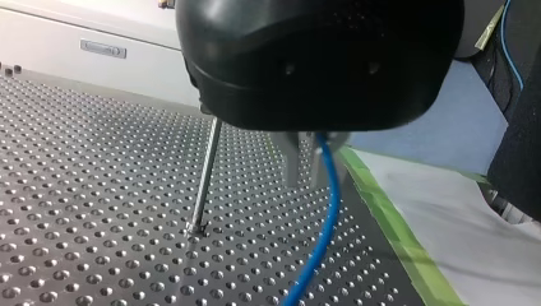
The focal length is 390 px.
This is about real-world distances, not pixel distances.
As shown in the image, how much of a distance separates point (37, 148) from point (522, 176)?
29.67 inches

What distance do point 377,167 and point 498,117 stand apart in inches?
21.66

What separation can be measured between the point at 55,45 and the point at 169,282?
40.16 inches

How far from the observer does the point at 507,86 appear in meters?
1.04

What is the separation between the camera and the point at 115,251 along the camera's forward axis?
28.5 centimetres

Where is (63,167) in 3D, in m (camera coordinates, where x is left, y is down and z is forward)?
(0.208, 0.002, 0.382)

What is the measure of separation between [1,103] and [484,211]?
71.1cm

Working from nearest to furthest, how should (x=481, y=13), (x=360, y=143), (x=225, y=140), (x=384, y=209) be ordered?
(x=384, y=209) → (x=225, y=140) → (x=360, y=143) → (x=481, y=13)

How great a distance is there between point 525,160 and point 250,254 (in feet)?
2.00

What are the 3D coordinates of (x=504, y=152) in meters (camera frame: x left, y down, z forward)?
(-0.458, -0.026, 0.776)

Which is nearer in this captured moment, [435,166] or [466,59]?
[435,166]

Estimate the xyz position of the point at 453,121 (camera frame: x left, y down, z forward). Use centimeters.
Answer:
(-45.7, -11.1, 99.6)

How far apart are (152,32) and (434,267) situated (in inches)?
38.59

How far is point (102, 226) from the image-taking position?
30.9 centimetres

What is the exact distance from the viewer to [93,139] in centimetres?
45.8

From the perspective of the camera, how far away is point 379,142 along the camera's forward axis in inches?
36.43

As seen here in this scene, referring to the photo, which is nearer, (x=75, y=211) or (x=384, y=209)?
(x=75, y=211)

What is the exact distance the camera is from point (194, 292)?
0.875 ft

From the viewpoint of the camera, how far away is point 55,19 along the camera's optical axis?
1.03 meters

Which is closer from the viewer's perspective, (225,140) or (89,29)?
(225,140)

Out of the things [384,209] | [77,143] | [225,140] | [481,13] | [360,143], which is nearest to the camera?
[77,143]

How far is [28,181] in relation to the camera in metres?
0.34

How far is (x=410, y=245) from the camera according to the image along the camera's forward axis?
418 millimetres
